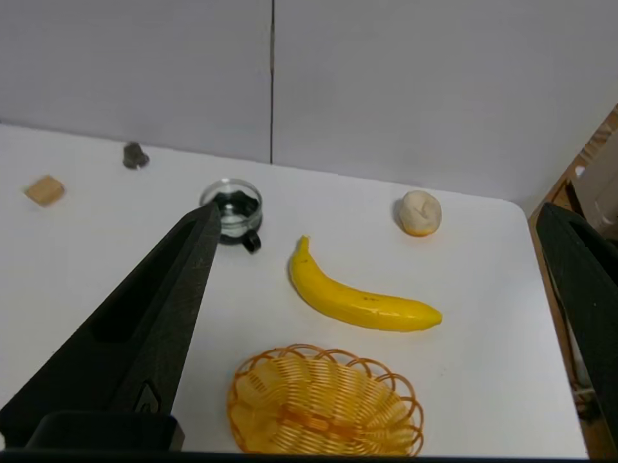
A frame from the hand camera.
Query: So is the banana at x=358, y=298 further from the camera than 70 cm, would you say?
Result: No.
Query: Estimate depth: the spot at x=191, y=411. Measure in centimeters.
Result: Maybe 42.1 cm.
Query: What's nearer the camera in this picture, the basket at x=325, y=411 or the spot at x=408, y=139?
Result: The basket at x=325, y=411 is the nearer one.
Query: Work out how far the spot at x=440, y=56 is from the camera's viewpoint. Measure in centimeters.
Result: Around 45.7 cm.
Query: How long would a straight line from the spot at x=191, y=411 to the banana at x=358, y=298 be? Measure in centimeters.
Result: Straight line: 20.4 cm.
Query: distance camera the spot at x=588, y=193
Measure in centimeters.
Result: I'd estimate 150.2 cm.
